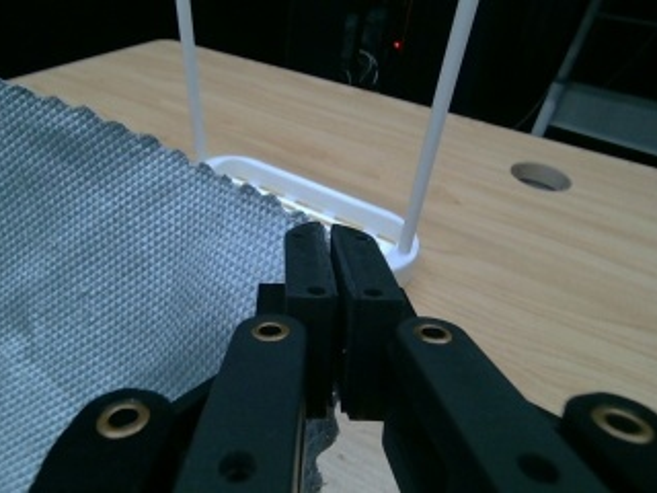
is the spot at pixel (249,415) nearer to camera compared to the cloth near (40,255)
A. No
B. Yes
B.
is the spot at pixel (391,27) nearer to camera compared to the spot at pixel (399,130)
A. No
B. Yes
A.
is the spot at pixel (551,319) nearer to camera compared to the spot at pixel (216,206)
A. No
B. Yes
A.
is the spot at pixel (134,210) nearer to camera compared to the spot at pixel (239,89)
A. Yes
B. No
A.
Determine the distance from the spot at pixel (239,89) to the spot at pixel (391,27).
A. 75 cm
B. 162 cm
B.
How far is the cloth near (40,255) located from the spot at pixel (134,210)?
A. 8 cm
B. 4 cm
B.
